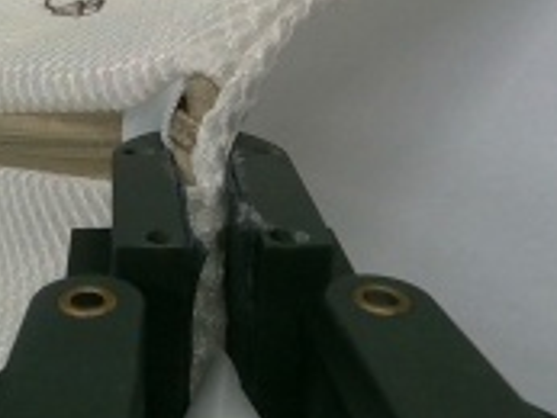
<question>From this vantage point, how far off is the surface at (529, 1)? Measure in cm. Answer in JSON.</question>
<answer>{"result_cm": 21.8}</answer>
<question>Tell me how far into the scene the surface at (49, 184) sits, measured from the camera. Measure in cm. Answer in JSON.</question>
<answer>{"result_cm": 17.7}</answer>
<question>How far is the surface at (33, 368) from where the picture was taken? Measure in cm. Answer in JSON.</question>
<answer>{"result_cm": 6.2}</answer>
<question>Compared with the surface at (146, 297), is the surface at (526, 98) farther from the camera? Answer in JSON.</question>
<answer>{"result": true}</answer>
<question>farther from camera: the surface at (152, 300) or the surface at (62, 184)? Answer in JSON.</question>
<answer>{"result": "surface at (62, 184)"}</answer>
